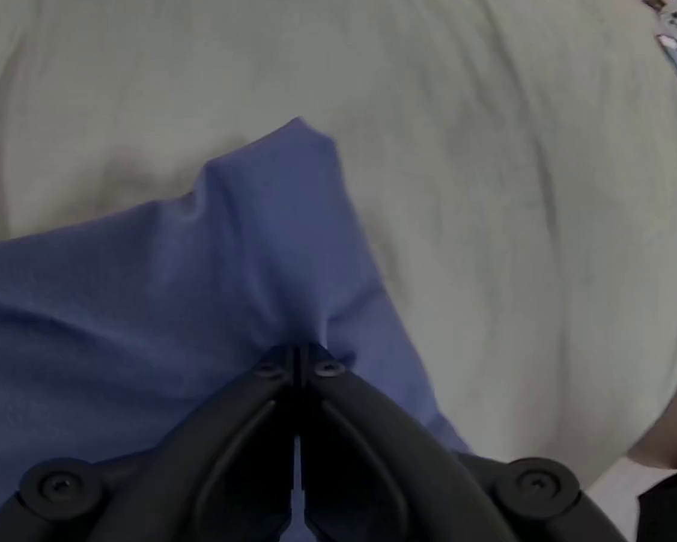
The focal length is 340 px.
In this image, the depth of point [363, 11] is roughly 15.9 cm.
Straight-line distance, point [406, 500] to point [583, 133]: 23.3 cm.
In the depth comparison of point [583, 133] and point [50, 101], the closer one is point [50, 101].
